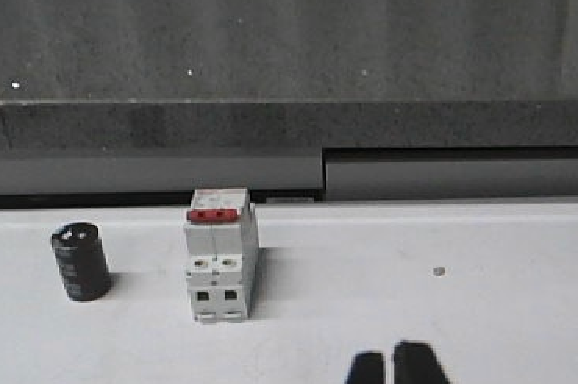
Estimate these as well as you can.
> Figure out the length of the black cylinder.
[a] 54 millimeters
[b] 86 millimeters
[a]
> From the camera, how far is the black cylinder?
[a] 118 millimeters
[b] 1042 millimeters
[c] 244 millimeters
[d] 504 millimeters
[d]
